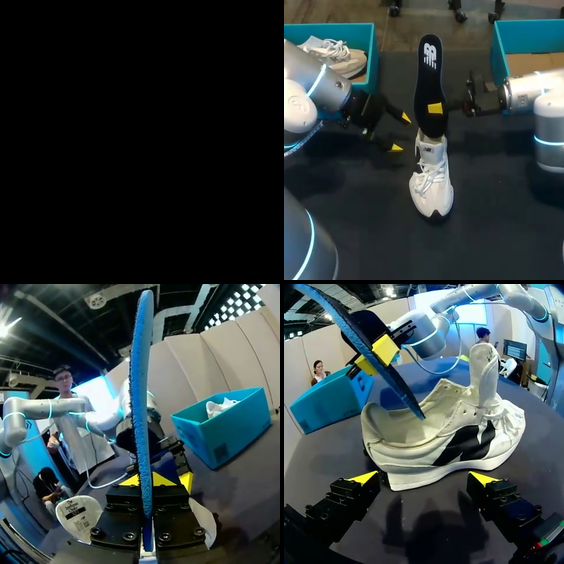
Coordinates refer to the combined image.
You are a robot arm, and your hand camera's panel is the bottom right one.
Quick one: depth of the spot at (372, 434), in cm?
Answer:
12.1 centimeters
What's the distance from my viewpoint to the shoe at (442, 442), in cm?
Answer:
12.7 centimeters
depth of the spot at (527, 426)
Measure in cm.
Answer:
22.6 centimeters
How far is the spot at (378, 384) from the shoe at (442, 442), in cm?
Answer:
56.7 centimeters
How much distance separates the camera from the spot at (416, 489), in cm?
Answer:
16.5 centimeters
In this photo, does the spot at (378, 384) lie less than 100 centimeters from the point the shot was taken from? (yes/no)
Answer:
yes
